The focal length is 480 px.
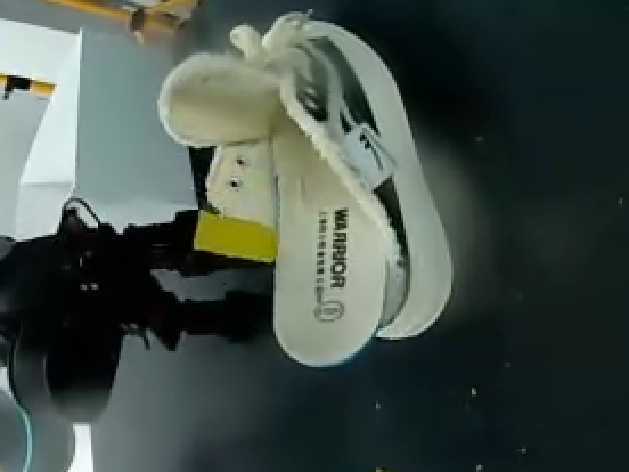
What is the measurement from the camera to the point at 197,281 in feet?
1.614

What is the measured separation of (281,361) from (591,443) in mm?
247

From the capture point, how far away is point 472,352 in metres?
0.256

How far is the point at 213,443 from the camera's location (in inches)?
16.54

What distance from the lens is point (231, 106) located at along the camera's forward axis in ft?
0.984

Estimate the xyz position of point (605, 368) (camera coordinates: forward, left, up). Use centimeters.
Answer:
(19.9, -14.7, -5.5)

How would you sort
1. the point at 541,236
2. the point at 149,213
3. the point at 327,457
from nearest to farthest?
the point at 541,236 → the point at 327,457 → the point at 149,213

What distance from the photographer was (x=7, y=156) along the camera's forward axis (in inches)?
61.35

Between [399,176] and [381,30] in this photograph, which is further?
[381,30]

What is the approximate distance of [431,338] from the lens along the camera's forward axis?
0.913 feet

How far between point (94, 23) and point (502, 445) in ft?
8.124

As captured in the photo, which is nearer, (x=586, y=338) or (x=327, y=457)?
(x=586, y=338)

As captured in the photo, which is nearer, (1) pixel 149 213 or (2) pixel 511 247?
(2) pixel 511 247

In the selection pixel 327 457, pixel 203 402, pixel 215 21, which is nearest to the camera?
pixel 327 457

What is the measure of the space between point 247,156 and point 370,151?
0.088 meters

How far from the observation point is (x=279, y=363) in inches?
14.72

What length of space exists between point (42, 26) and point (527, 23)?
7.449 ft

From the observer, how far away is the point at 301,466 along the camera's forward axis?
33.1 cm

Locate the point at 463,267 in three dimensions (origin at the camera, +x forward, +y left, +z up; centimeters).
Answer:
(27.3, -8.8, -1.6)

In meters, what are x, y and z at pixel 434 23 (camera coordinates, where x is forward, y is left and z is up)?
(0.314, -0.092, 0.151)

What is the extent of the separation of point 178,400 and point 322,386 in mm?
220

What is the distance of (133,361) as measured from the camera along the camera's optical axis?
581 mm

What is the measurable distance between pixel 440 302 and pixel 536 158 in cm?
9.9
